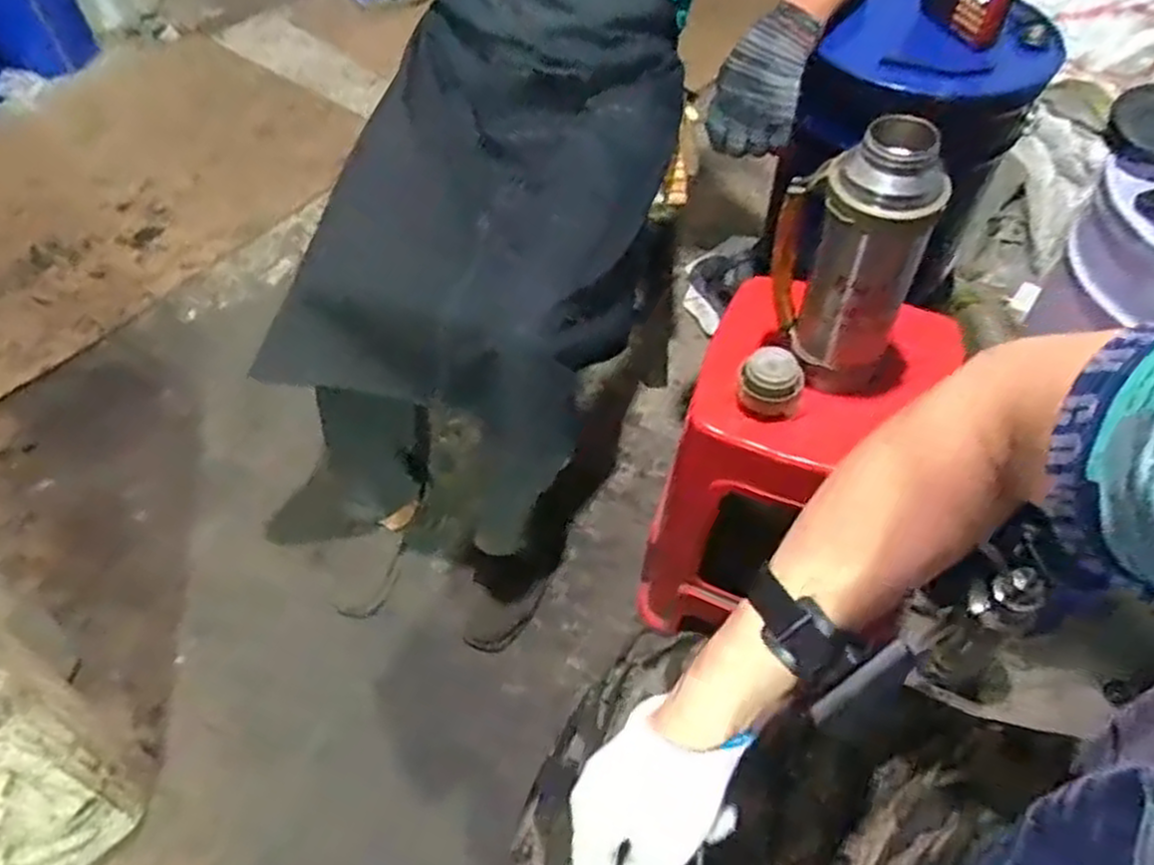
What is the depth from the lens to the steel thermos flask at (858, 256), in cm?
80.4
